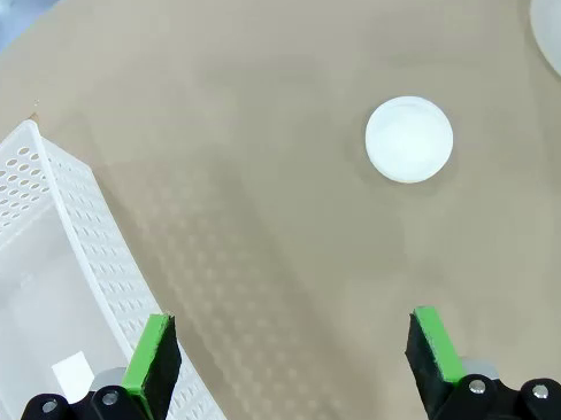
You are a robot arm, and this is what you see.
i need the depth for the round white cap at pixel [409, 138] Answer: 24.2 cm
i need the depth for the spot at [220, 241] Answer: 25.9 cm
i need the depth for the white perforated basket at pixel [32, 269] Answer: 27.6 cm
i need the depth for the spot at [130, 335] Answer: 19.7 cm
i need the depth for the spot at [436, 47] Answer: 25.4 cm
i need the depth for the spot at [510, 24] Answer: 24.9 cm
